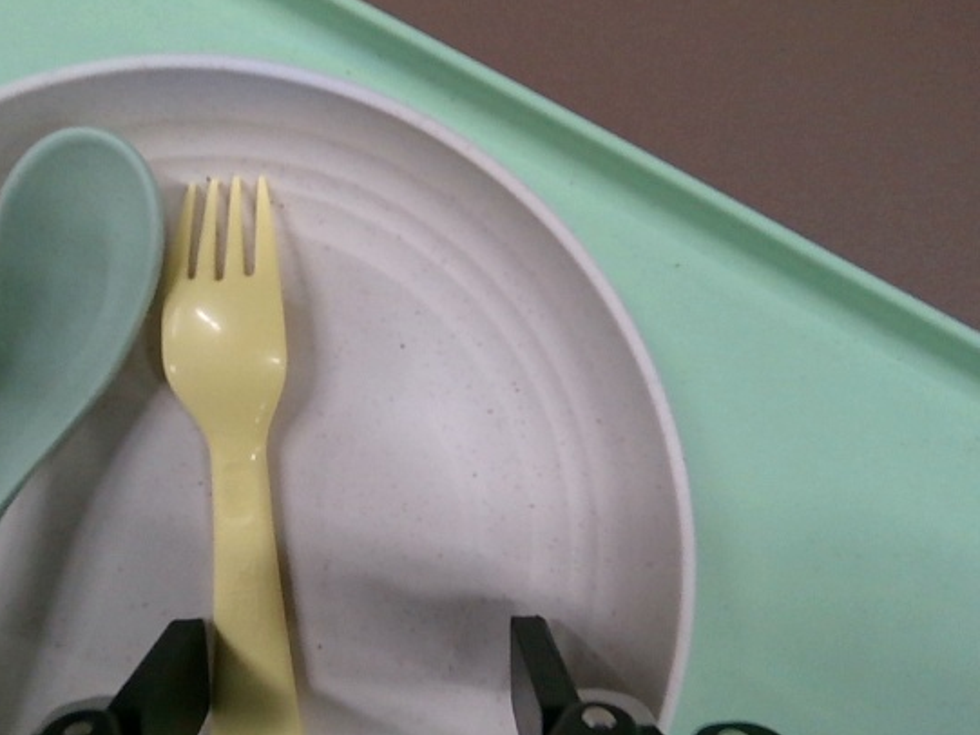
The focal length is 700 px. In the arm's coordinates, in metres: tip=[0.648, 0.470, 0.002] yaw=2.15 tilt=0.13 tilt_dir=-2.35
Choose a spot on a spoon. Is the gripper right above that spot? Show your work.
Spoon: pixel (19, 372)
Going straight down, the gripper lands at: (358, 645)
Gap right in the picture ≈ -0.065 m
Gap up in the picture ≈ 0.064 m
Picture right, in the arm's axes = (cos(yaw), sin(yaw)) = (cos(2.15), sin(2.15)) = (-0.547, 0.837)
Picture up, in the arm's axes = (-sin(yaw), cos(yaw)) = (-0.837, -0.547)
Move = gap right × picture right + gap up × picture up = -0.065 × (-0.547, 0.837) + 0.064 × (-0.837, -0.547) = (-0.018, -0.089) m
New position = tip + move = (0.648, 0.470) + (-0.018, -0.089) = (0.630, 0.381) m
Length of the move = √((-0.018)² + (-0.089)²) = 0.091 m
Lined up (within 0.02 m)? 0.091 ≥ 0.02, so no
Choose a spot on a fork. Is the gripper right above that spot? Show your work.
Fork: pixel (232, 372)
Going straight down, the gripper lands at: (358, 645)
Gap right in the picture ≈ -0.023 m
Gap up in the picture ≈ 0.064 m
Picture right, in the arm's axes = (cos(yaw), sin(yaw)) = (cos(2.15), sin(2.15)) = (-0.547, 0.837)
Picture up, in the arm's axes = (-sin(yaw), cos(yaw)) = (-0.837, -0.547)
Move = gap right × picture right + gap up × picture up = -0.023 × (-0.547, 0.837) + 0.064 × (-0.837, -0.547) = (-0.041, -0.054) m
New position = tip + move = (0.648, 0.470) + (-0.041, -0.054) = (0.607, 0.416) m
Length of the move = √((-0.041)² + (-0.054)²) = 0.068 m
Lined up (within 0.02 m)? 0.068 ≥ 0.02, so no
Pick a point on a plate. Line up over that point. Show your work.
Plate: pixel (455, 426)
Going straight down, the gripper lands at: (358, 645)
Gap right in the picture ≈ 0.023 m
Gap up in the picture ≈ 0.052 m
Picture right, in the arm's axes = (cos(yaw), sin(yaw)) = (cos(2.15), sin(2.15)) = (-0.547, 0.837)
Picture up, in the arm's axes = (-sin(yaw), cos(yaw)) = (-0.837, -0.547)
Move = gap right × picture right + gap up × picture up = 0.023 × (-0.547, 0.837) + 0.052 × (-0.837, -0.547) = (-0.056, -0.009) m
New position = tip + move = (0.648, 0.470) + (-0.056, -0.009) = (0.592, 0.461) m
Length of the move = √((-0.056)² + (-0.009)²) = 0.057 m
Already lined up (within 0.02 m)? 0.057 ≥ 0.02, so no
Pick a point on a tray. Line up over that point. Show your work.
Tray: pixel (835, 495)
Going straight down, the gripper lands at: (358, 645)
Gap right in the picture ≈ 0.111 m
Gap up in the picture ≈ 0.034 m
Picture right, in the arm's axes = (cos(yaw), sin(yaw)) = (cos(2.15), sin(2.15)) = (-0.547, 0.837)
Picture up, in the arm's axes = (-sin(yaw), cos(yaw)) = (-0.837, -0.547)
Move = gap right × picture right + gap up × picture up = 0.111 × (-0.547, 0.837) + 0.034 × (-0.837, -0.547) = (-0.089, 0.074) m
New position = tip + move = (0.648, 0.470) + (-0.089, 0.074) = (0.559, 0.544) m
Length of the move = √((-0.089)² + 0.074²) = 0.116 m
Already lined up (within 0.02 m)? 0.116 ≥ 0.02, so no
